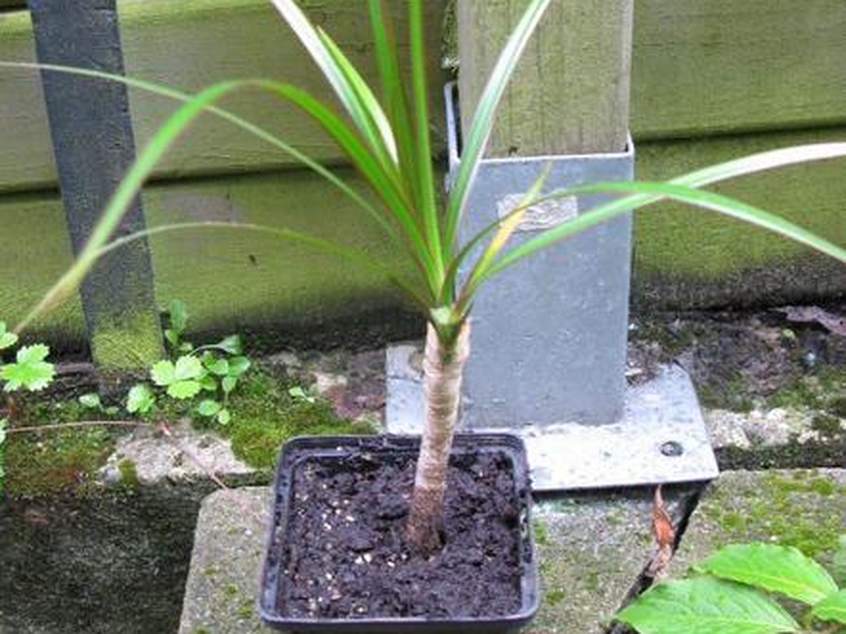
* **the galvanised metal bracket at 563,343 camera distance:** 83.6 cm
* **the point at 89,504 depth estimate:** 90.7 cm
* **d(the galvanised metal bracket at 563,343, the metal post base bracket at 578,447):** 5.1 cm
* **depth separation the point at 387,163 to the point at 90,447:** 30.8 cm
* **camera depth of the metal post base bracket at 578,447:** 84.3 cm
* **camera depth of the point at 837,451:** 87.4 cm
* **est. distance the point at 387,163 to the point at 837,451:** 36.4 cm
